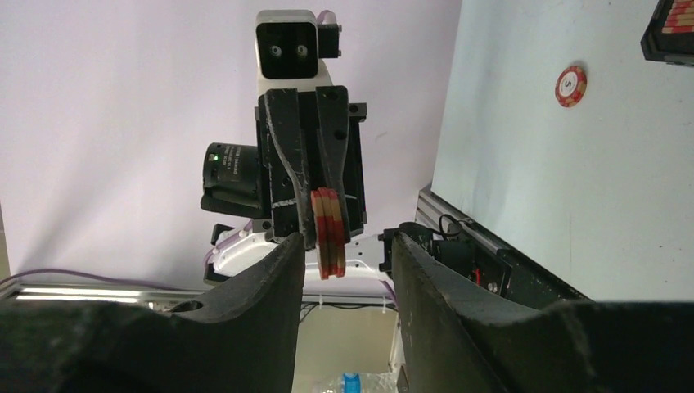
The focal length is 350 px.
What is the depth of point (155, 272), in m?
0.85
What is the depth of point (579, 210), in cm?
36.3
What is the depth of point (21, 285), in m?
0.83
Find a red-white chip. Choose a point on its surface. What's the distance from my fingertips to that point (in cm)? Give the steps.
Where the fingertips would meet: at (348, 238), depth ~ 14.9 cm
Red-white chip: at (572, 82), depth ~ 38.3 cm
Ahead = object depth - fingertip depth = 38.3 - 14.9 = 23.4 cm
Right of the fingertips ~ 24.5 cm
Down from the fingertips ~ -14.4 cm
Distance = sqrt(ahead**2 + right**2 + down**2) = sqrt(23.4**2 + 24.5**2 + (-14.4)**2) = 36.8 cm
